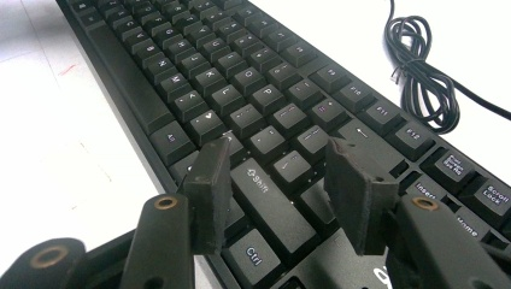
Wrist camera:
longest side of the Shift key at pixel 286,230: 1.8in
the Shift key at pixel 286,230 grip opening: 0.6in
